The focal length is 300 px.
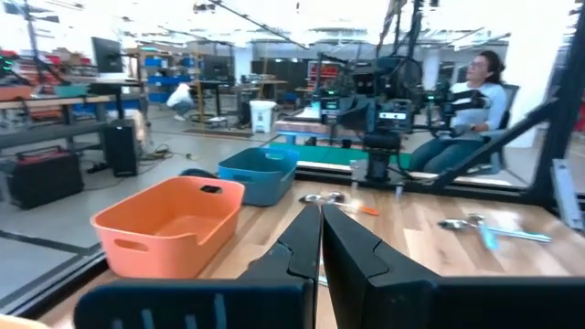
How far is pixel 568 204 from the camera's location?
0.59 metres

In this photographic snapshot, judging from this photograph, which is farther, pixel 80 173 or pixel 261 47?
pixel 261 47

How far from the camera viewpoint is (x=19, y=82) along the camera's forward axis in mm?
2764

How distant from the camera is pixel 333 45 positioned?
4799mm

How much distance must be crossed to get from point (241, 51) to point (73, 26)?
238.9 cm

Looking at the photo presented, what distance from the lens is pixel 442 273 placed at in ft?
1.36

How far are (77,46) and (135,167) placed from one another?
1.98 meters

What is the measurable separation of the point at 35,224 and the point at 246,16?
399.4 cm

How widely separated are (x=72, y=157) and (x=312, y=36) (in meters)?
3.74

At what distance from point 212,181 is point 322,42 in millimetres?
4780

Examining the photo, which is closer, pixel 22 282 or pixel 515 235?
pixel 515 235

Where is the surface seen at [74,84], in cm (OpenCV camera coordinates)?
(-241.6, -90.7, 321.6)

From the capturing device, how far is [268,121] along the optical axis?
5.04 metres

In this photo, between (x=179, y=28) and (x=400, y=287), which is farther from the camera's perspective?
(x=179, y=28)

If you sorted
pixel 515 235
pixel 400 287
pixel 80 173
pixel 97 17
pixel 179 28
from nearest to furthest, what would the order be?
pixel 400 287, pixel 515 235, pixel 80 173, pixel 97 17, pixel 179 28

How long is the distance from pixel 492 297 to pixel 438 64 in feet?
16.73

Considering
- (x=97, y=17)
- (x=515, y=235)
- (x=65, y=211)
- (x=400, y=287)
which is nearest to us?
(x=400, y=287)

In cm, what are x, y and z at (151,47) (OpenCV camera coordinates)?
(-244.5, -203.5, 501.6)

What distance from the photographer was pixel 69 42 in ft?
12.68

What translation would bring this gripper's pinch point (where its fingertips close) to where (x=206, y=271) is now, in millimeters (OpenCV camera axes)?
(-131, 124, 293)

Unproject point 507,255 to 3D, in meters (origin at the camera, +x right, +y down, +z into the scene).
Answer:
(0.338, 0.140, 0.465)

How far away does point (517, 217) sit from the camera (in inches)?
23.81

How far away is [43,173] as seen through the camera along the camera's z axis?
7.908ft

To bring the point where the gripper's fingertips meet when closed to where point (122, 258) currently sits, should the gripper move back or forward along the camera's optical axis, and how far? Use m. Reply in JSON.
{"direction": "forward", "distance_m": 0.256}

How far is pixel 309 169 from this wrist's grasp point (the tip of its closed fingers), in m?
0.73

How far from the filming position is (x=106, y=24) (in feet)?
14.77

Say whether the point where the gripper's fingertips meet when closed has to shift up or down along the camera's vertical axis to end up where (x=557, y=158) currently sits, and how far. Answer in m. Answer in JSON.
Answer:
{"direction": "up", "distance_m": 0.038}
